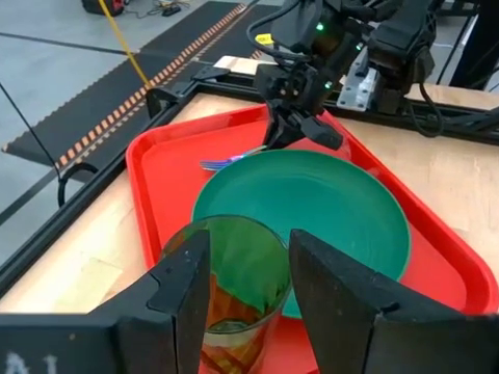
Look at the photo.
Suppose a radar at the camera lens pinged once. Would the echo off the fork @ 208,164 arrive after the echo off the cup @ 250,279?
Answer: yes
For an observer way out past the fork @ 208,164 and the cup @ 250,279, facing the camera, which would be the background object, the cup @ 250,279 or the fork @ 208,164?
Answer: the cup
